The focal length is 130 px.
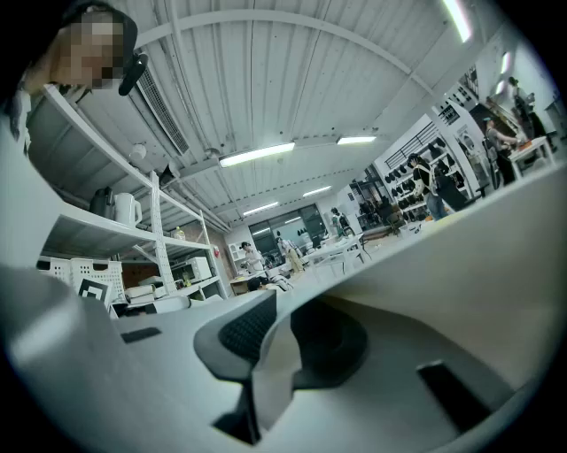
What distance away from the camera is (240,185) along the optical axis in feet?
10.674

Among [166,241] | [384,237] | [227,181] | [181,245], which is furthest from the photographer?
[384,237]

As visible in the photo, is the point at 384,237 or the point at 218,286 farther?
the point at 384,237

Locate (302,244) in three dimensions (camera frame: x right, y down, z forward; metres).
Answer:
(0.733, 0.806, 5.140)

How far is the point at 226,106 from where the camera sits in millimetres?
1288

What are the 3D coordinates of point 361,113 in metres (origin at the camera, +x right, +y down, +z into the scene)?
(1.593, -2.284, 2.053)

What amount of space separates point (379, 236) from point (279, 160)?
14.097 feet

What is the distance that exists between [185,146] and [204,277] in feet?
5.343

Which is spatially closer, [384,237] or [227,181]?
[227,181]

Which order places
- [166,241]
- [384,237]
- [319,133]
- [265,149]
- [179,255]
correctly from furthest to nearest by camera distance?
[384,237] → [319,133] → [265,149] → [179,255] → [166,241]

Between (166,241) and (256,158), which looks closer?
(166,241)

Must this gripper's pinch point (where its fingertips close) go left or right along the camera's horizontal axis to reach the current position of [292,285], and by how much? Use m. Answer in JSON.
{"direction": "right", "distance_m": 0.133}

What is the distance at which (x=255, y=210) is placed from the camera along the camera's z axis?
4.335 m

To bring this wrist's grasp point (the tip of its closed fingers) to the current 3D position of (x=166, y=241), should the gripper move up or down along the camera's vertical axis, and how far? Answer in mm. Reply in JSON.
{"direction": "down", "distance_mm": 85}

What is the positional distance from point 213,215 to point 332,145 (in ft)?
11.766

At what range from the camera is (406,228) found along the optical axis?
2.920 meters

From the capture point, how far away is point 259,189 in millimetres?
3858

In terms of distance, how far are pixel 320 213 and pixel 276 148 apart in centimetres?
399.3

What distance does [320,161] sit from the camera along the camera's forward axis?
3.523 m

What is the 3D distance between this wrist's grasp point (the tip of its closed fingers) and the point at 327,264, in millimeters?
2195

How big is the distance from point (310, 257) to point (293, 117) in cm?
234.4

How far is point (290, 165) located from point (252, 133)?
1482mm

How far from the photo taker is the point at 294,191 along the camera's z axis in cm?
463.9

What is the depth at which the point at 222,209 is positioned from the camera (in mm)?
3816

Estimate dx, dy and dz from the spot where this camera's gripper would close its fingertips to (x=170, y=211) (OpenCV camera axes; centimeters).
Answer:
(-123.2, -19.6, 109.5)

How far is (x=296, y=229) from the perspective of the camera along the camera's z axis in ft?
17.290

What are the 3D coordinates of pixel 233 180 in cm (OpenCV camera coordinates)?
(-117.7, -101.1, 293.3)
